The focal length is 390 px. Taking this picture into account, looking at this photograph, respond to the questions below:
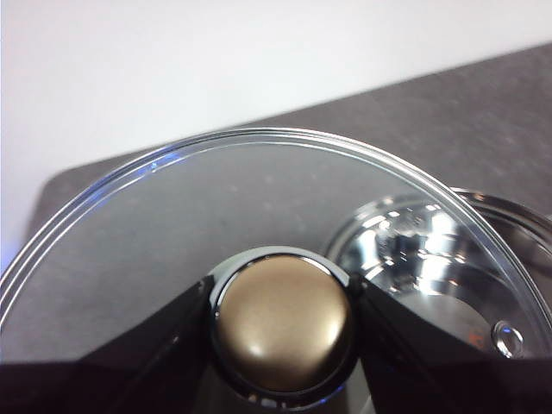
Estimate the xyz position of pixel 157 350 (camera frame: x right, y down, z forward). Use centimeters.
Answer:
(-2.7, 3.0, 8.4)

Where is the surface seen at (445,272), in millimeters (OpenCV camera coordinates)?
(146, 58, 352)

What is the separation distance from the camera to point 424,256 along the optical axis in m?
0.36

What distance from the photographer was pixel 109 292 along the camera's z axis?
571 millimetres

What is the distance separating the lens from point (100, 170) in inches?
31.99

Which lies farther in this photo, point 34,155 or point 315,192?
point 34,155

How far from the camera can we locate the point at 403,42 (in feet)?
2.57

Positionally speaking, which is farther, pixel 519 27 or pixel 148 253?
pixel 519 27

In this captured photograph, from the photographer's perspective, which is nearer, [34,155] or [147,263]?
[147,263]

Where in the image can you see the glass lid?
[258,198]

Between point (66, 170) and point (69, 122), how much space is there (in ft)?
0.38

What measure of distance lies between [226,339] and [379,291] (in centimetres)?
4.5

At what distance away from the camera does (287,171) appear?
67.5 centimetres

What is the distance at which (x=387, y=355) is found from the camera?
9.3cm

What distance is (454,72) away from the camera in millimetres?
843

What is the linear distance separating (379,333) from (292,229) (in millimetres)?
492

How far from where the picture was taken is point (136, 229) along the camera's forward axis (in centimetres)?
65.1

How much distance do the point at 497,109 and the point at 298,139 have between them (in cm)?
66.7
